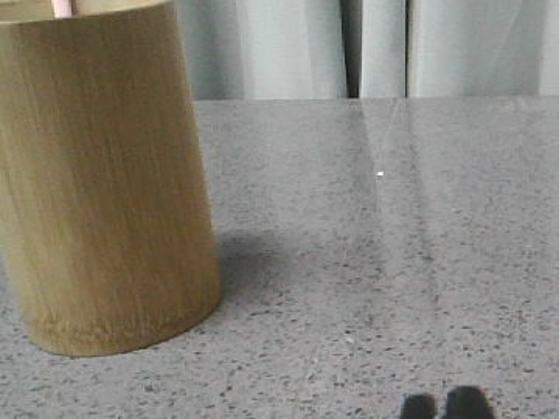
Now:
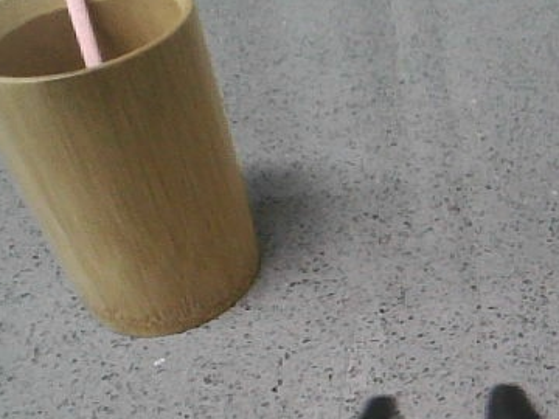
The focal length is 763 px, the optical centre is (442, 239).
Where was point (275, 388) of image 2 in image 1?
[223, 393]
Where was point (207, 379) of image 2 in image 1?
[148, 388]
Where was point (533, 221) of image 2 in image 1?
[508, 265]
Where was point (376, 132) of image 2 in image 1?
[351, 210]
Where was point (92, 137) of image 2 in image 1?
[57, 89]
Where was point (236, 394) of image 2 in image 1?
[179, 399]
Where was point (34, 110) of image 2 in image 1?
[4, 55]
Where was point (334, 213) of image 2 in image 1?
[303, 263]
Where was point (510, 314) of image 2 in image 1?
[485, 331]
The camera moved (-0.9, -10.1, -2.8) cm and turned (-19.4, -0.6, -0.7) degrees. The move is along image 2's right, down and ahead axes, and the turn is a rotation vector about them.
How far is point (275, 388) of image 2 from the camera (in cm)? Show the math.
Match in image 1: (223, 393)
Lens distortion: small
Corrected for the turn = (223, 393) rotated by (19.4, 0.6, 0.7) degrees = (233, 129)
Shift in y = 129 − 388 = -259 px
Pixels from centre = 129 − 239 = -110 px
Depth = (focal length × move down − pixels from centre × move ahead) / shift = (763 × (-10.1) − (-110) × (-2.8)) / (-259) = (-7706.3 − 308) / (-259) = -8014.3 / (-259) = 30.9 cm
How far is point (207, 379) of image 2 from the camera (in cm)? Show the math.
Match in image 1: (148, 388)
Lens distortion: small
Corrected for the turn = (148, 388) rotated by (19.4, 0.6, 0.7) degrees = (159, 123)
Shift in y = 123 − 379 = -256 px
Pixels from centre = 123 − 239 = -116 px
Depth = (focal length × move down − pixels from centre × move ahead) / shift = (763 × (-10.1) − (-116) × (-2.8)) / (-256) = (-7706.3 − 324.8) / (-256) = -8031.1 / (-256) = 31.4 cm
